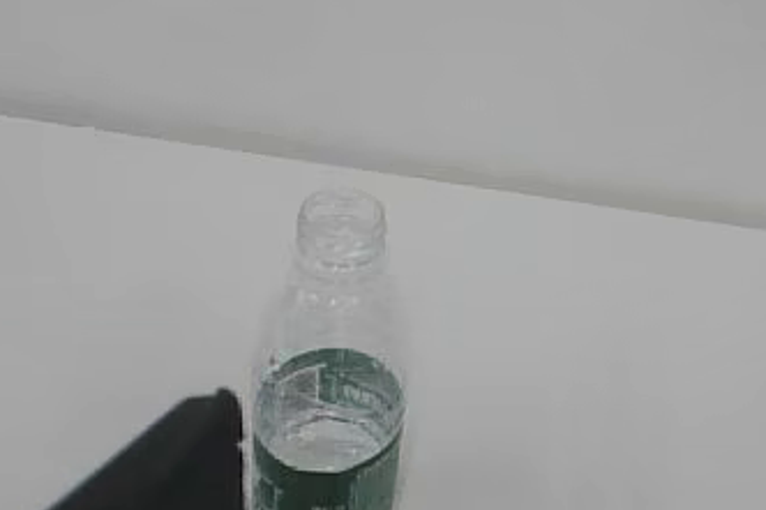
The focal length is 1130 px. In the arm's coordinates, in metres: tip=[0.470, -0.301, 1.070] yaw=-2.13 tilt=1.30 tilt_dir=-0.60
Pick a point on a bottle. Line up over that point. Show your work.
Bottle: pixel (331, 377)
Where the gripper would land: below the picture
Gap right in the picture ≈ -0.034 m
Gap up in the picture ≈ 0.194 m
Picture right, in the arm's axes = (cos(yaw), sin(yaw)) = (cos(-2.13), sin(-2.13)) = (-0.531, -0.848)
Picture up, in the arm's axes = (-sin(yaw), cos(yaw)) = (0.848, -0.531)
Move = gap right × picture right + gap up × picture up = -0.034 × (-0.531, -0.848) + 0.194 × (0.848, -0.531) = (0.183, -0.074) m
New position = tip + move = (0.470, -0.301) + (0.183, -0.074) = (0.653, -0.375) m
Distance to move = √(0.183² + (-0.074)²) = 0.197 m
Lined up to begin with (within 0.02 m)? 0.197 ≥ 0.02, so no
